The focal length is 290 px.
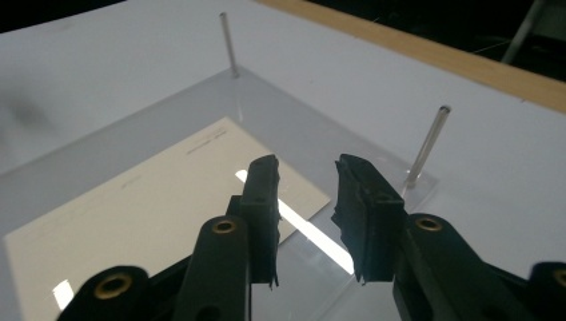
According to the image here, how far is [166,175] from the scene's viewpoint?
0.756ft

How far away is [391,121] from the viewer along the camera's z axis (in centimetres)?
26.5

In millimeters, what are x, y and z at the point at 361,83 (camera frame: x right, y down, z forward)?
(84, -82, 310)

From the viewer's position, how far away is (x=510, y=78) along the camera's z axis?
33.9 cm

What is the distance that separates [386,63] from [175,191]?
0.270m

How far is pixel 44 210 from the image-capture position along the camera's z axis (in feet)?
0.698

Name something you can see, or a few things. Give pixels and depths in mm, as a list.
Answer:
- card (135, 216): 205 mm

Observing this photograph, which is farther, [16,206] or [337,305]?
[16,206]

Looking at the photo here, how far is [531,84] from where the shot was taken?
0.328 meters

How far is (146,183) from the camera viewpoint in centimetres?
22.6

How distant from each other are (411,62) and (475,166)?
16.3 cm

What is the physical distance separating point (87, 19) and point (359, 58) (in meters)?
0.432

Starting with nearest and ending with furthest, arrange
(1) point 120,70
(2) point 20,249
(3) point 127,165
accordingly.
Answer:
(2) point 20,249
(3) point 127,165
(1) point 120,70

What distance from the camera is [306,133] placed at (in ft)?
0.846

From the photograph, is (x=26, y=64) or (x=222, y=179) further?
(x=26, y=64)

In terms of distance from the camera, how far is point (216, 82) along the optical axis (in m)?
0.323

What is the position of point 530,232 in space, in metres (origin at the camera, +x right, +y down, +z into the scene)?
(0.159, 0.046, 0.185)

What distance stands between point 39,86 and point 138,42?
0.131m
